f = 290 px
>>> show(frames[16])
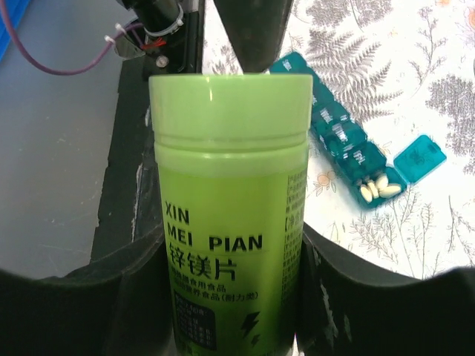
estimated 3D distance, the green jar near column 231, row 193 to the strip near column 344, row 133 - 24 centimetres
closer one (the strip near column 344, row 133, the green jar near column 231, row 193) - the green jar
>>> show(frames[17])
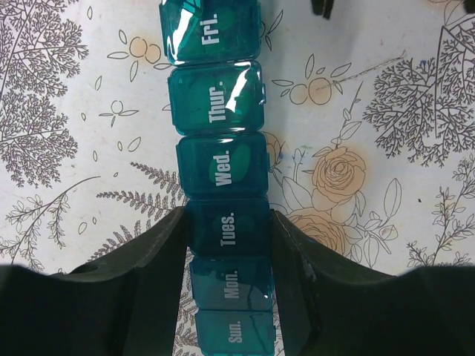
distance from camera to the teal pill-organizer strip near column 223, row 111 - 12 centimetres
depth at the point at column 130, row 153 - 15 centimetres
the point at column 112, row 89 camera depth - 15 centimetres
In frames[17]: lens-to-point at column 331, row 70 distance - 14 centimetres
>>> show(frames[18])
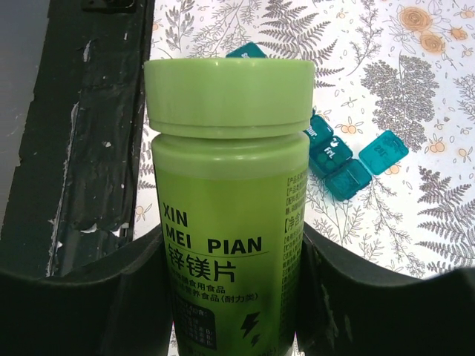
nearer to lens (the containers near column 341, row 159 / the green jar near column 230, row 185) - the green jar
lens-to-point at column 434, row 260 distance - 28 centimetres
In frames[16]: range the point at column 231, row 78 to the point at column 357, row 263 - 6 centimetres
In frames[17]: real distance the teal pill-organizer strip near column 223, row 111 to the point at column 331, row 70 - 6 centimetres
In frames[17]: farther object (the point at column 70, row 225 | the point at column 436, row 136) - the point at column 70, row 225
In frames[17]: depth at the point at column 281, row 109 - 14 centimetres
